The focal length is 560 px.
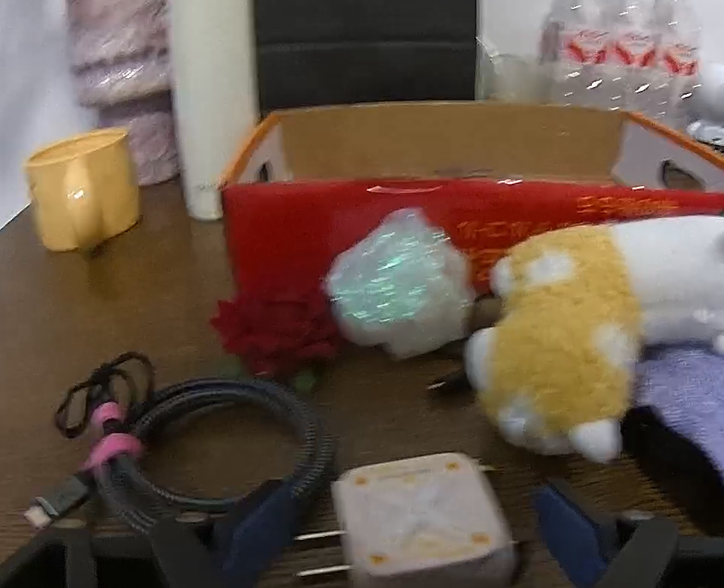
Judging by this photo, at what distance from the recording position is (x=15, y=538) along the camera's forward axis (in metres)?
0.176

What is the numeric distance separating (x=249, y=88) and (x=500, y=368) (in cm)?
32.0

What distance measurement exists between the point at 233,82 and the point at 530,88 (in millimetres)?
361

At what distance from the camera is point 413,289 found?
0.240m

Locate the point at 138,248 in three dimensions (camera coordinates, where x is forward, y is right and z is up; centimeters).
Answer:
(40.6, -17.0, 3.8)

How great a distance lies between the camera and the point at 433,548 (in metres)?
0.135

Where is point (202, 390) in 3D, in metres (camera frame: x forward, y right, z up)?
(0.230, -0.068, -0.039)

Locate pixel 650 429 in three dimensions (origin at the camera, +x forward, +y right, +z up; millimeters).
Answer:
(204, 118, -54)

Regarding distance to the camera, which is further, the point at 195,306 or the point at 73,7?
the point at 73,7

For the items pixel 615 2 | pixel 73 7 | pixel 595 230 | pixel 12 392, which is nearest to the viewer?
pixel 595 230

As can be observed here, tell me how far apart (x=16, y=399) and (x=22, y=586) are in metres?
0.220

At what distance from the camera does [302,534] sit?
0.585ft

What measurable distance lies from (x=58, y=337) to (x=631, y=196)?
33.4cm

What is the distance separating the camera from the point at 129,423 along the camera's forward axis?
0.689 feet

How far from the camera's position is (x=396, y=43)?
0.490 m

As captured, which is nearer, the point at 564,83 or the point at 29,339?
the point at 29,339

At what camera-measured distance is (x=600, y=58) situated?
0.555m

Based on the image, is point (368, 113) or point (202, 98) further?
point (368, 113)

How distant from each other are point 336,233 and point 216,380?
9.4 cm

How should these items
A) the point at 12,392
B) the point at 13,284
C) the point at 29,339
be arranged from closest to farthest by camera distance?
the point at 12,392
the point at 29,339
the point at 13,284

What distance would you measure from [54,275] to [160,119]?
216mm

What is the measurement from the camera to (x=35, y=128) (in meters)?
0.604

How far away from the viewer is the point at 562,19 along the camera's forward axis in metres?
0.559
